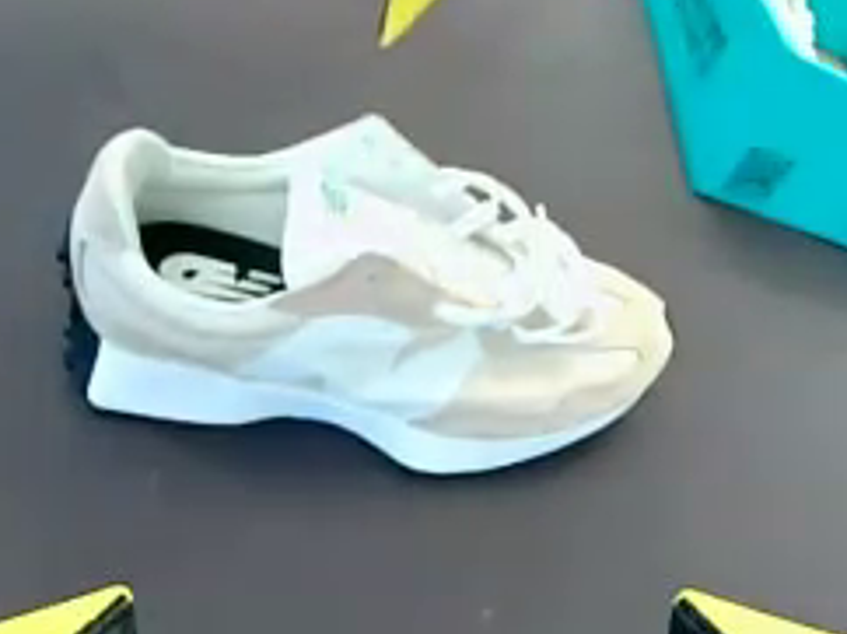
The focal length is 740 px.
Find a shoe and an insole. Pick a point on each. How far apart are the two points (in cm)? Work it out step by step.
Shoe: pixel (369, 288), depth ≈ 26.2 cm
Insole: pixel (211, 264), depth ≈ 32.5 cm
Gap across the image ≈ 7.6 cm
Depth gap = 32.5 - 26.2 = 6.3 cm
Straight-line distance = sqrt(gap across the image^2 + depth gap^2) = sqrt(7.6^2 + 6.3^2) = 9.9 cm
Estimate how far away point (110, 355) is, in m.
0.297
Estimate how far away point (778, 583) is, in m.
0.349
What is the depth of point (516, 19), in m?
0.589
